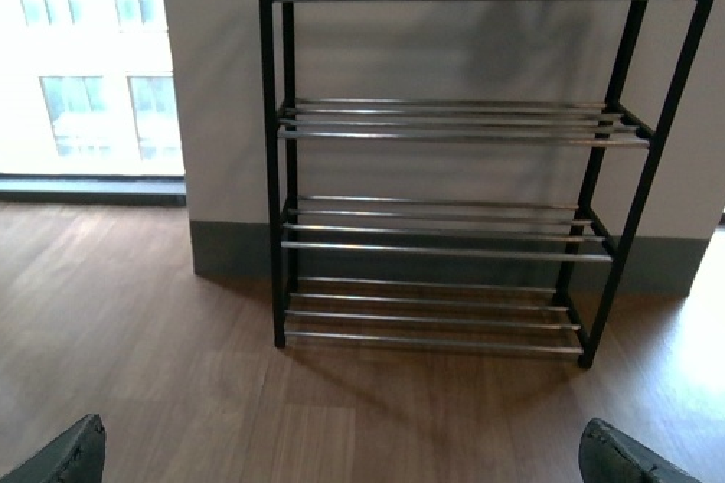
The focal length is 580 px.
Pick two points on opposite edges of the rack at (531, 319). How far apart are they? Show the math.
Physical span ≈ 49.3 cm
Edge pixels: (267, 160), (659, 160)
Span in pixels = 659 − 267 = 392 px
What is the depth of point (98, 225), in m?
1.375
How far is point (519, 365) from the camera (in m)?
0.891
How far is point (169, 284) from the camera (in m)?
1.131
